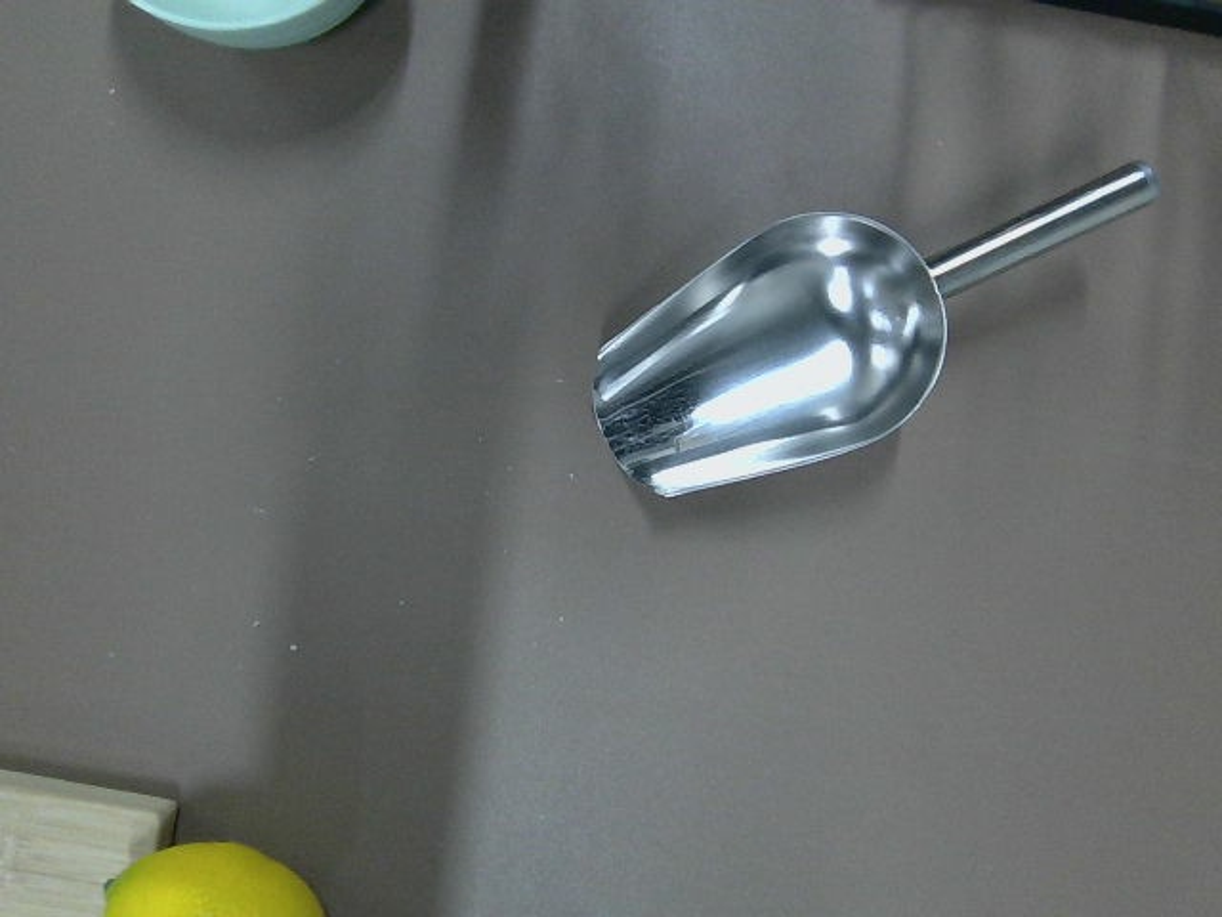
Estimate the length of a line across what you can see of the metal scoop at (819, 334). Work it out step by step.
True size ≈ 24.2 cm
Edge pixels: (607, 441), (1152, 168)
Size in pixels = √((1152 - 607)² + (441 - 168)²) = 610 px
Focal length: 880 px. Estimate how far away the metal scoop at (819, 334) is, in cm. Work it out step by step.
Depth = focal length · true size / size in pixels = 880 · 24.2 / 610 = 34.9 cm
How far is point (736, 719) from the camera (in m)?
0.392
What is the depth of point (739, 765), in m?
0.391
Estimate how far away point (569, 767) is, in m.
0.390
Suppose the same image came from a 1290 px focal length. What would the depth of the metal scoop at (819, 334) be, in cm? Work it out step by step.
Depth = focal length · true size / size in pixels = 1290 · 24.2 / 610 = 51.2 cm
